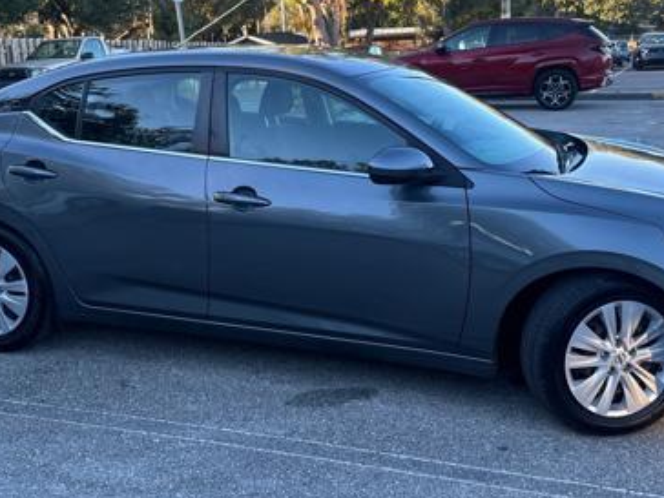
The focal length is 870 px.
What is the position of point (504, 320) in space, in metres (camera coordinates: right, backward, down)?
(0.74, -3.74, 0.30)

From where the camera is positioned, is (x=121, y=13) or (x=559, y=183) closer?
(x=559, y=183)

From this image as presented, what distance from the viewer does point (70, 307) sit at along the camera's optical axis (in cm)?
445

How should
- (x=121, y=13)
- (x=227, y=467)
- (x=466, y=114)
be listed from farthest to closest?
(x=121, y=13) > (x=466, y=114) > (x=227, y=467)

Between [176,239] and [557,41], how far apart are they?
1353cm

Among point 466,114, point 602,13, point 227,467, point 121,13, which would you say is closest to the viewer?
point 227,467

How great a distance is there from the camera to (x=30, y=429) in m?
3.80

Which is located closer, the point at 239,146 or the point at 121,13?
the point at 239,146

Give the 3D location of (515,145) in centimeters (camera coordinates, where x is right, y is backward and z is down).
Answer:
(89, -418, -50)

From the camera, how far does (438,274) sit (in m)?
3.70

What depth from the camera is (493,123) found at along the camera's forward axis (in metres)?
4.40

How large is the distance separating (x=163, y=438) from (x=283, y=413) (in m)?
0.54

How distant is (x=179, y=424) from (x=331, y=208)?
3.74 ft

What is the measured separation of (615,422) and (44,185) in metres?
2.88

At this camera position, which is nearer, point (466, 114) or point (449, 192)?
point (449, 192)

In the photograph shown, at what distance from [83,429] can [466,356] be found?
1677 millimetres

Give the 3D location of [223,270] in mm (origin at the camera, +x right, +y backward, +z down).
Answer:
(-506, -4064, 99)

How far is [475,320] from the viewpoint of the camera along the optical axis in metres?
3.70

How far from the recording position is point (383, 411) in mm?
3899

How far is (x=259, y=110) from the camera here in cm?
406

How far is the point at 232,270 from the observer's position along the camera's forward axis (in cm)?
405

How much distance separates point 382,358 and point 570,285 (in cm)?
91

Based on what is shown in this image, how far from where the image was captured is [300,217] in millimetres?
3861
